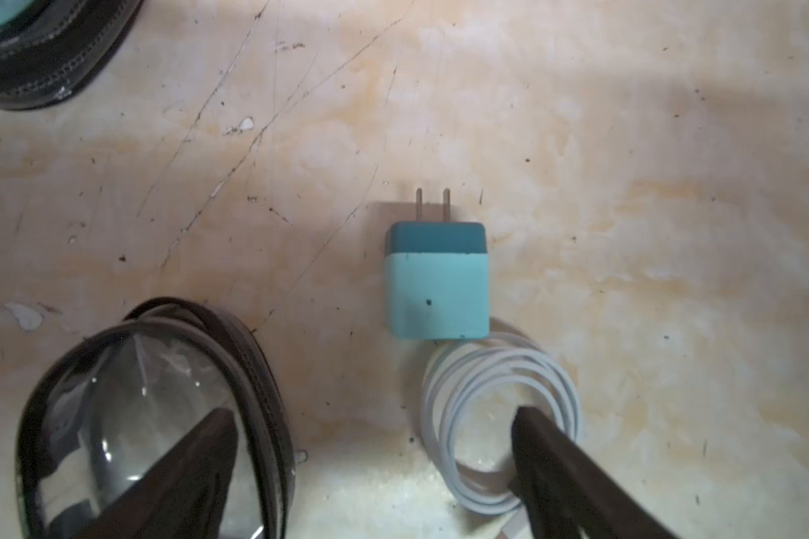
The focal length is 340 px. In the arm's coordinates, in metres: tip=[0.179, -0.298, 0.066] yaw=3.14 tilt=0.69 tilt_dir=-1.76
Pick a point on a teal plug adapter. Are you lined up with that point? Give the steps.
Teal plug adapter: at (436, 264)
Where the gripper would land, going straight down: (351, 384)
Gap right in the picture: about 0.031 m
Gap up in the picture: about 0.046 m
Picture right, in the arm's axes = (cos(yaw), sin(yaw)) = (cos(3.14), sin(3.14)) = (-1.000, 0.002)
Picture up, in the arm's axes = (-sin(yaw), cos(yaw)) = (-0.002, -1.000)
Move = gap right * picture right + gap up * picture up = 0.031 * (-1.000, 0.002) + 0.046 * (-0.002, -1.000) = (-0.031, -0.046) m
Target = tip + move = (0.179, -0.298) + (-0.031, -0.046) = (0.148, -0.344) m
Length of the move = sqrt((-0.031)^2 + (-0.046)^2) = 0.055 m
Lined up (within 0.02 m)? 0.055 >= 0.02, so no
